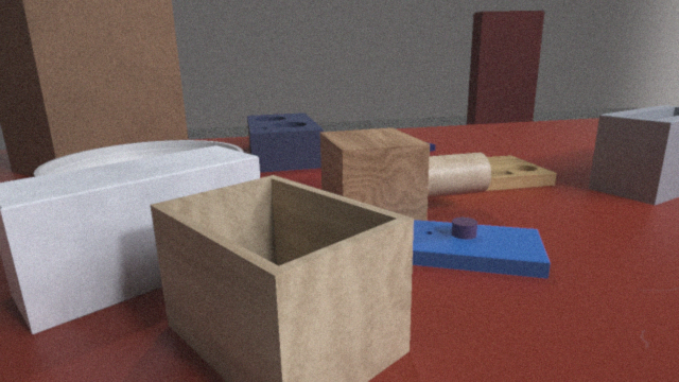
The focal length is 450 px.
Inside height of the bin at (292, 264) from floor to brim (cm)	5.7
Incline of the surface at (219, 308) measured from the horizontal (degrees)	90
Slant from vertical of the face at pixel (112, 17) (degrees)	0
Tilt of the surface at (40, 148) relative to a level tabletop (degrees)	90
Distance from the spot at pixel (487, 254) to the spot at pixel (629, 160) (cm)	20.2
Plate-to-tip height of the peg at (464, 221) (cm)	0.9
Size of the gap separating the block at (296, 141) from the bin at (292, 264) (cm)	24.4
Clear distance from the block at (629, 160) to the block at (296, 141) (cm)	26.1
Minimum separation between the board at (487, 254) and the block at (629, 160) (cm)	14.2
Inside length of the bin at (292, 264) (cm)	8.5
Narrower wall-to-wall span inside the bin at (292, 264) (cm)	5.7
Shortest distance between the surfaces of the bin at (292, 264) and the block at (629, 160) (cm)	28.8
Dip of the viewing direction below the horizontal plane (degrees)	17
